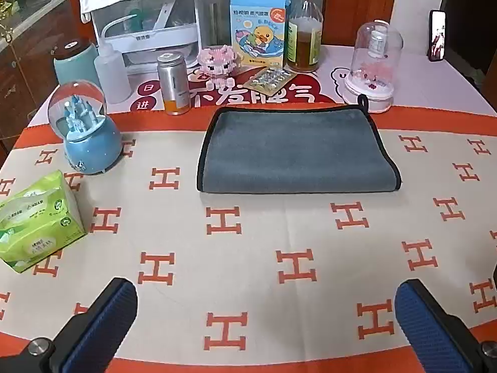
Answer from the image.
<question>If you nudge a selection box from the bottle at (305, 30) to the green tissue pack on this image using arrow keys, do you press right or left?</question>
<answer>left</answer>
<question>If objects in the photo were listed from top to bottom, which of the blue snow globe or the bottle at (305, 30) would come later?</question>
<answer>the blue snow globe</answer>
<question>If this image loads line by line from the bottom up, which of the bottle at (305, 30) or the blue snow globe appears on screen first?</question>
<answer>the blue snow globe</answer>
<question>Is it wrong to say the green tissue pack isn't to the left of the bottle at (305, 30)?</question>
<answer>yes</answer>
